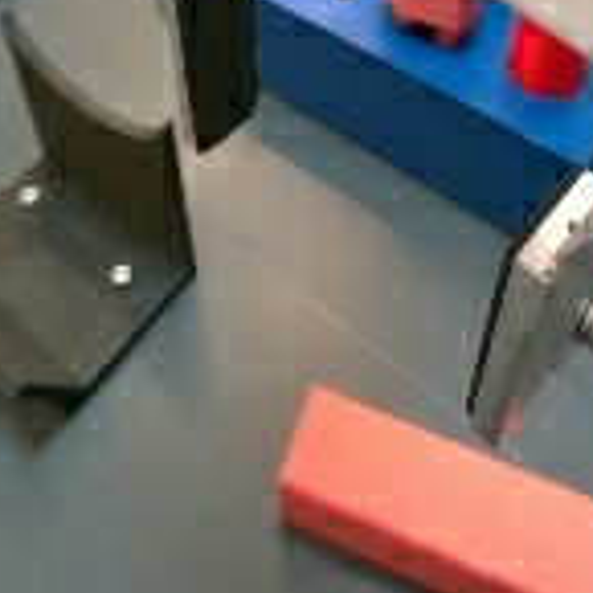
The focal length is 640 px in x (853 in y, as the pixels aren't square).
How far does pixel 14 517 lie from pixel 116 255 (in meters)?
0.115

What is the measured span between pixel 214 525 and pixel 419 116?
200 millimetres

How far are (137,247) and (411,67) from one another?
164mm

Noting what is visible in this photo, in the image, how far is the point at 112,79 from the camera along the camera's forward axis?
438 millimetres

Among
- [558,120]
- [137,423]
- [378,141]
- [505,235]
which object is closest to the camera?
[137,423]

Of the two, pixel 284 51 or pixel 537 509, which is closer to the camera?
pixel 537 509

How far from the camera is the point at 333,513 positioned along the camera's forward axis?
25.0 centimetres

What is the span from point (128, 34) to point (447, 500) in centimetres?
34.4

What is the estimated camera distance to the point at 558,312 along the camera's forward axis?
11.5 centimetres

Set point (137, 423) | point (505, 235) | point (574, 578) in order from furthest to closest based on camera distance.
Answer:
point (505, 235) → point (137, 423) → point (574, 578)

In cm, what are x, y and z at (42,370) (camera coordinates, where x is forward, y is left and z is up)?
(29.2, 11.5, -2.6)

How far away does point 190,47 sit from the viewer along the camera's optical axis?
158mm

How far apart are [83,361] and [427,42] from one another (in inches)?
8.82

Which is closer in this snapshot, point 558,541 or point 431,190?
point 558,541

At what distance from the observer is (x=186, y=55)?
0.521 feet

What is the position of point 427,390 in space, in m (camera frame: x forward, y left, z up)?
(0.304, -0.063, -0.034)

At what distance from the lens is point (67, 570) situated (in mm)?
264

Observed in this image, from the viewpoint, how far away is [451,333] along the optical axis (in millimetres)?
321

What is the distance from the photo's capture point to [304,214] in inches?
14.48

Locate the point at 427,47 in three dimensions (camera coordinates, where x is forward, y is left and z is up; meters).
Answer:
(0.359, -0.073, 0.103)

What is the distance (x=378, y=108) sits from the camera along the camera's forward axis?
1.225ft

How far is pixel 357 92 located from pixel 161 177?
12.9cm
